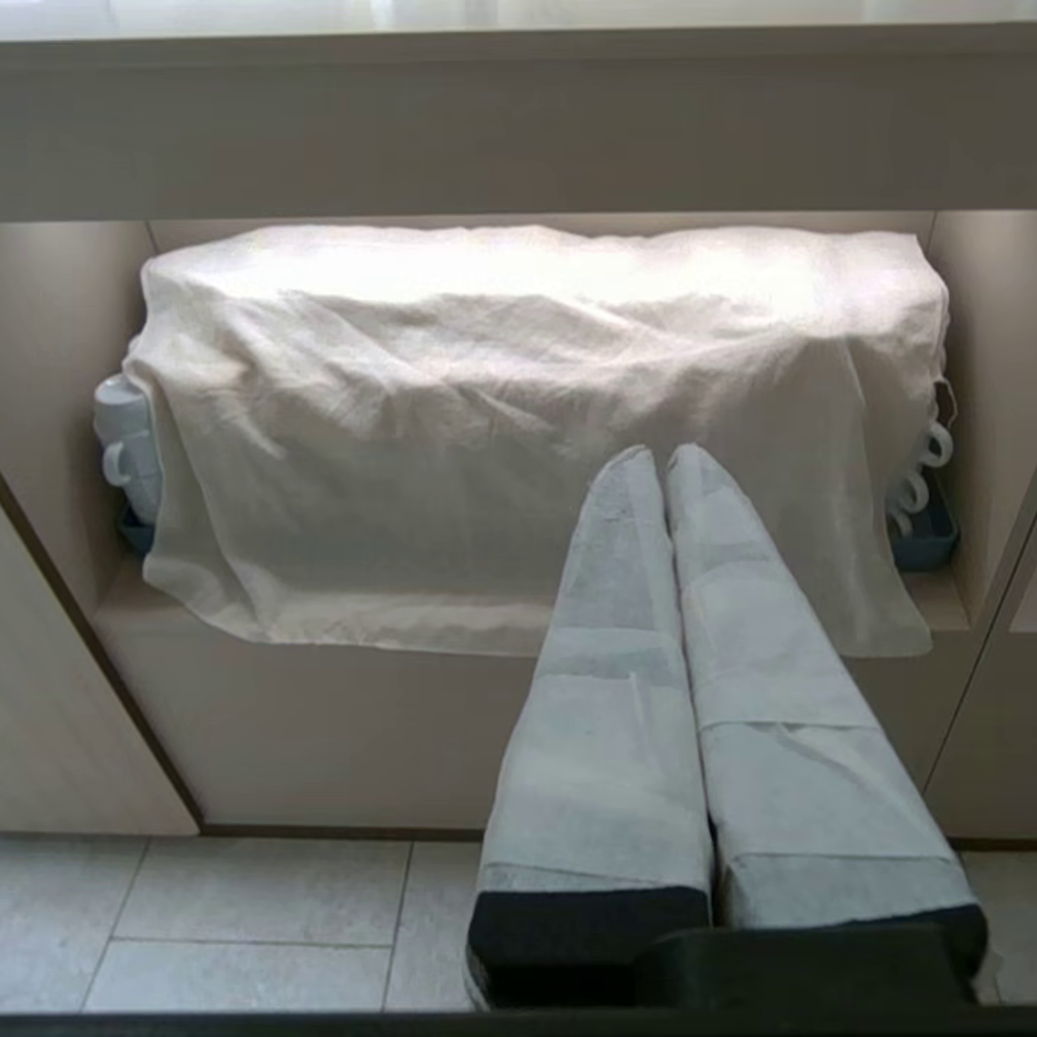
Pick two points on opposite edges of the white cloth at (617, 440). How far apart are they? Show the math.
Actual size ≈ 67.4 cm
Edges: (158, 439), (923, 442)
Apparent size = √((923 − 158)² + (442 − 439)²) = 765 px
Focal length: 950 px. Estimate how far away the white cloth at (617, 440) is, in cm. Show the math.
Distance = focal length × actual size / apparent size = 950 × 67.4 / 765 = 83.7 cm
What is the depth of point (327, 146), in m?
0.547
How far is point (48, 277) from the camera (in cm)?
79.4
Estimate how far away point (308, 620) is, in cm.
86.1
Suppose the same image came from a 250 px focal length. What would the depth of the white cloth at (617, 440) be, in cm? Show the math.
Distance = focal length × actual size / apparent size = 250 × 67.4 / 765 = 22.0 cm
